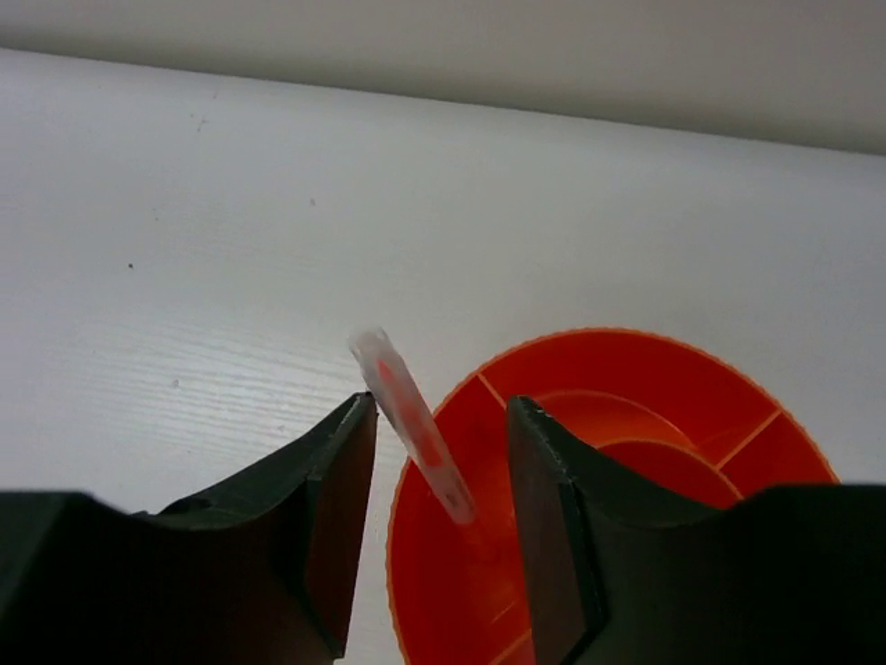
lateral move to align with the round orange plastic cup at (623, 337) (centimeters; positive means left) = -6.7
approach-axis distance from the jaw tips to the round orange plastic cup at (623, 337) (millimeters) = 47
